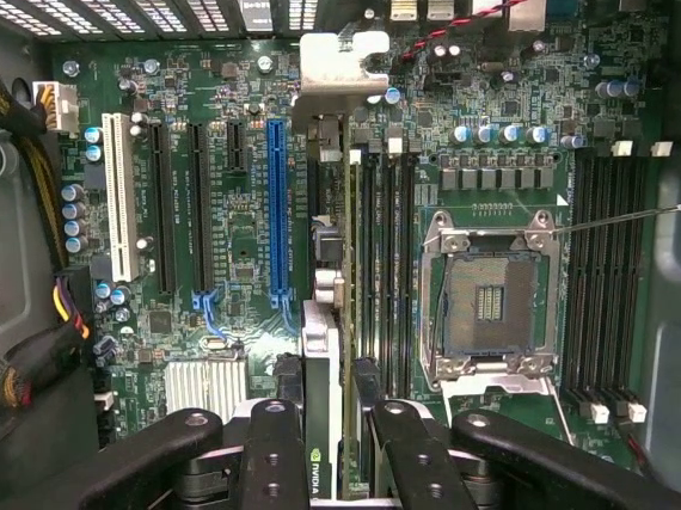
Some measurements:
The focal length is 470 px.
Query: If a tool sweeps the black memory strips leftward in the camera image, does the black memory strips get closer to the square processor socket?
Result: no
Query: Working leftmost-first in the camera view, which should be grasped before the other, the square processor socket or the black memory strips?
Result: the black memory strips
